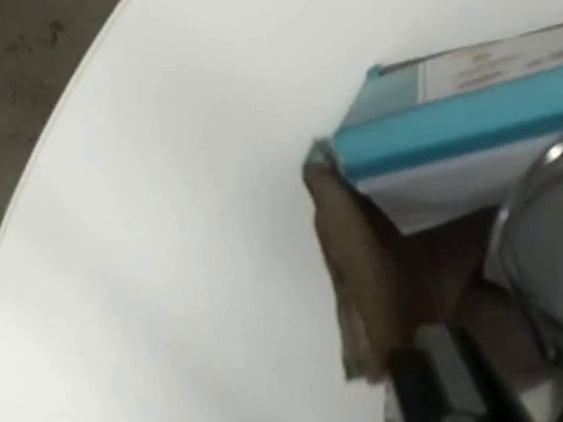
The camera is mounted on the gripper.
> Can you tell how far pixel (187, 305) is from the camera? I need it in m. Answer in JSON.
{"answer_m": 0.346}
> Estimate the distance from the camera to pixel (249, 87). I need it in m. Answer in JSON.
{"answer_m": 0.320}
> Roughly how far is pixel (140, 291) from pixel (113, 126) in the actual scene? I need it in m. Answer in JSON.
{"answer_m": 0.065}
> What's the distance from my viewpoint to pixel (291, 387)? I need it in m. Answer in JSON.
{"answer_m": 0.349}
> i need the depth for pixel (113, 126)
I need it in m. Answer in JSON.
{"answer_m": 0.331}
> How far from the camera would you say pixel (140, 291) is? I need it in m. Answer in JSON.
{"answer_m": 0.348}
